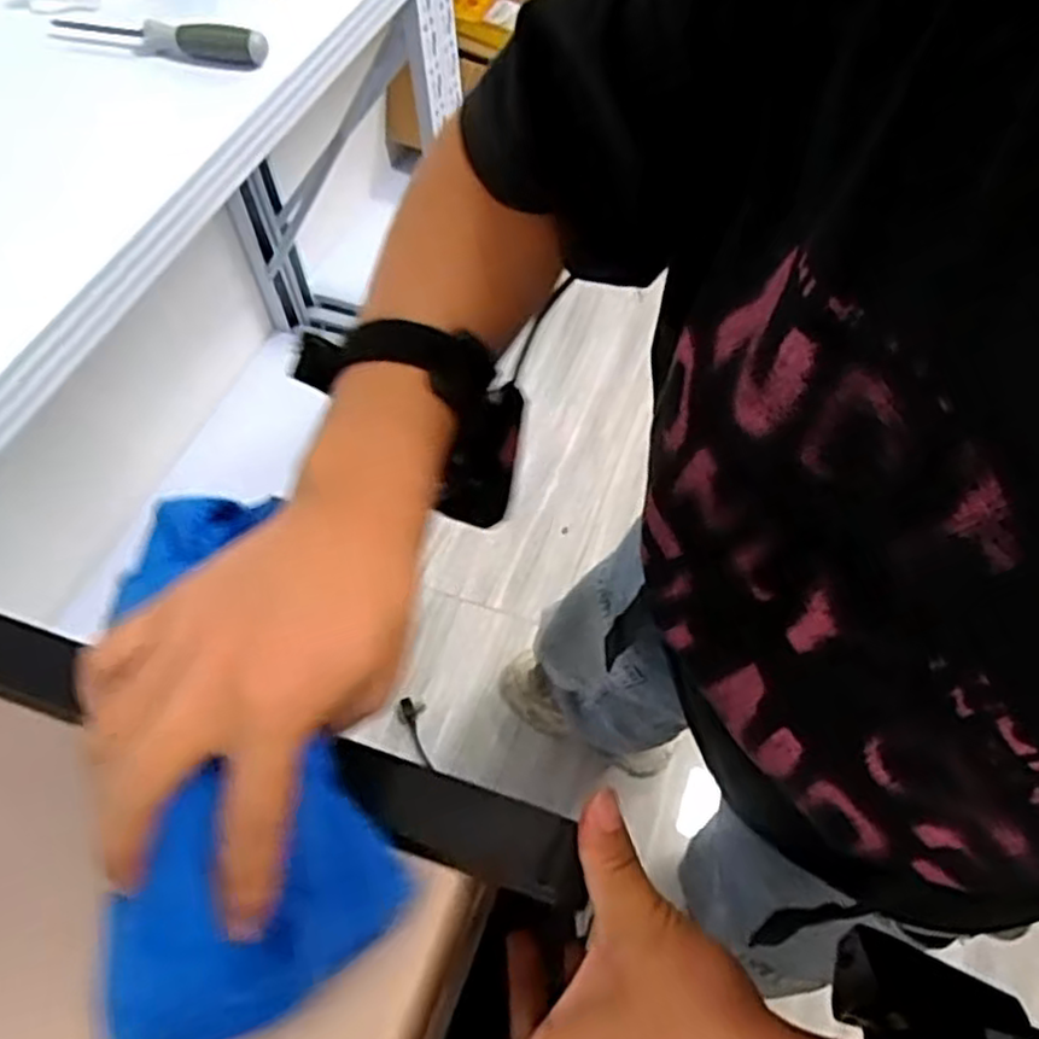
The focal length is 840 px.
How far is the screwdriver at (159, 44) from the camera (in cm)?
79.7
